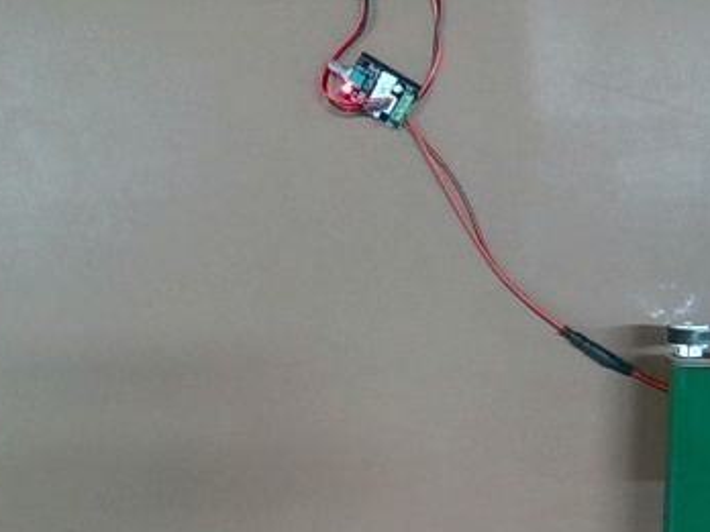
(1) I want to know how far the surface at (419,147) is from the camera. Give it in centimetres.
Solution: 57.7 cm
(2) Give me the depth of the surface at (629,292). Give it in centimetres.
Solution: 56.5 cm
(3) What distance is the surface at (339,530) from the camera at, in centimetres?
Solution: 59.9 cm
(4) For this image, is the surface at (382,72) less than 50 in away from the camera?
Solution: yes
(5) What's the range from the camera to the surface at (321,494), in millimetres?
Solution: 599 mm
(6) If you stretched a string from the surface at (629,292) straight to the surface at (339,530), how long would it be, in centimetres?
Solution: 28.4 cm
